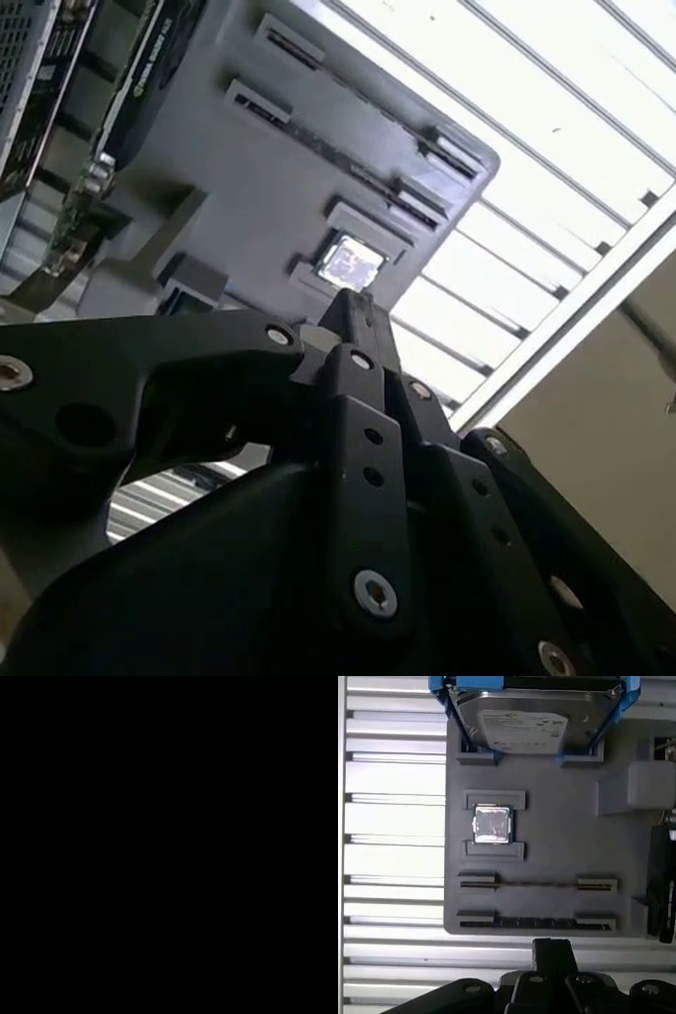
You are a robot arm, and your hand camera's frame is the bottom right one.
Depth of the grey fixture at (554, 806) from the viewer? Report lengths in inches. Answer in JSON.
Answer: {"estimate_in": 14.4}
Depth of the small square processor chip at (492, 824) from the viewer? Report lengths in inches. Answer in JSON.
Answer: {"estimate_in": 14.0}
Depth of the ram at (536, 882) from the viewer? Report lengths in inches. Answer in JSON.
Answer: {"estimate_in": 14.5}
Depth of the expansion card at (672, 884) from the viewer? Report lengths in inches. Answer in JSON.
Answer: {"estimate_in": 11.8}
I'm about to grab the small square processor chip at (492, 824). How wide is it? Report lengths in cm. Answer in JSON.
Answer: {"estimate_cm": 3.6}
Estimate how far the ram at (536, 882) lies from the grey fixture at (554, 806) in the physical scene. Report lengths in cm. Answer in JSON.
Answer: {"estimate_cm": 7.3}
